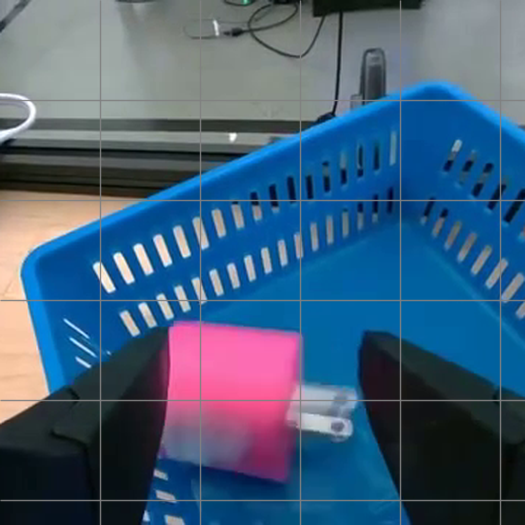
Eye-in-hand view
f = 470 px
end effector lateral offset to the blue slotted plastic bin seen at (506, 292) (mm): 92 to the right
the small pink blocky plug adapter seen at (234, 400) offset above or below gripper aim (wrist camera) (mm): 20 down
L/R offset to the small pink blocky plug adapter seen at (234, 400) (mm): 6 to the left
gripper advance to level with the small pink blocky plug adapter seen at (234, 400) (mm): 6
